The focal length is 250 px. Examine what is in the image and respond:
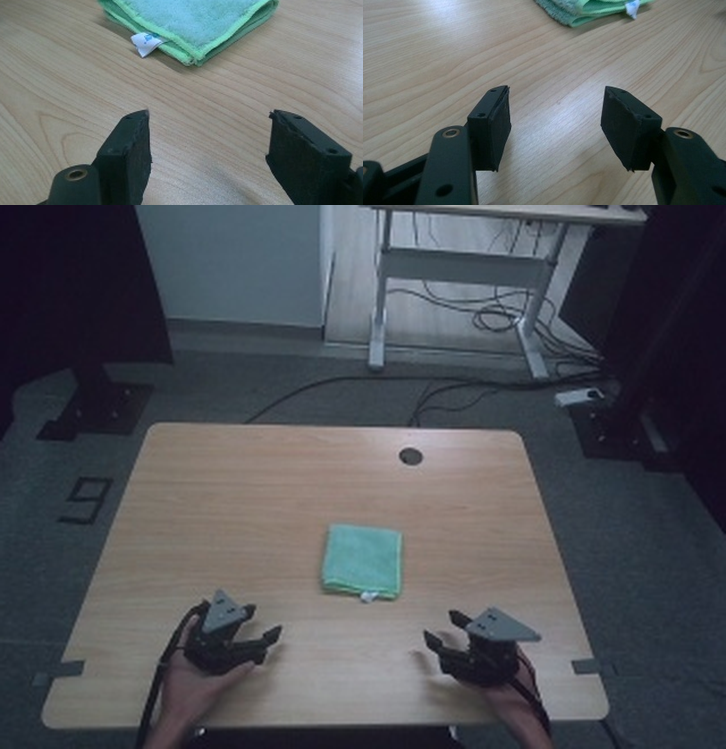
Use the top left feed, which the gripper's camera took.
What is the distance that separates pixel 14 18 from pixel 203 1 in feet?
0.640

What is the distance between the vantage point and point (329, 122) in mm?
150

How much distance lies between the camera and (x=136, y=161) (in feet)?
0.255

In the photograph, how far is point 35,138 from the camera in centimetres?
15.1

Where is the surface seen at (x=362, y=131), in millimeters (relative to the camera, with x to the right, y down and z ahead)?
(110, 18, 144)

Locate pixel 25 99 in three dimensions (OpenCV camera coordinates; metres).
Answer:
(-0.109, -0.001, 0.175)

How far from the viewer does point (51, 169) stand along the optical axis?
136mm

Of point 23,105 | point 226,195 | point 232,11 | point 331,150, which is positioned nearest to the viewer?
point 331,150

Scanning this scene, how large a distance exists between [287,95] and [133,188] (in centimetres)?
13.2

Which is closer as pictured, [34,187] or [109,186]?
[109,186]

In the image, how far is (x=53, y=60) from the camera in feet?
0.678

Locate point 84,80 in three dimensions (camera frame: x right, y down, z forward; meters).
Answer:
(-0.072, -0.016, 0.187)

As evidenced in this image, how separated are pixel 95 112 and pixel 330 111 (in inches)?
6.05

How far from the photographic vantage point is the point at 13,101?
17.5cm

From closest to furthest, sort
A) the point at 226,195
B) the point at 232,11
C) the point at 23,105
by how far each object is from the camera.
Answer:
the point at 226,195 → the point at 23,105 → the point at 232,11

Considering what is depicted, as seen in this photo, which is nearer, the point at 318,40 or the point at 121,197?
the point at 121,197

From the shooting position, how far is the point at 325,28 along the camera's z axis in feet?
0.738

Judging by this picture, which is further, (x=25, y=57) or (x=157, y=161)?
(x=25, y=57)

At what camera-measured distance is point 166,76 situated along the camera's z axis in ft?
0.613

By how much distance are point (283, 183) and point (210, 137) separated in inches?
2.45

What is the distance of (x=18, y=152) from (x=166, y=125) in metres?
0.088

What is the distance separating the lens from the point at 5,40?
0.762 ft

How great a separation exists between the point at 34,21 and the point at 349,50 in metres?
0.295
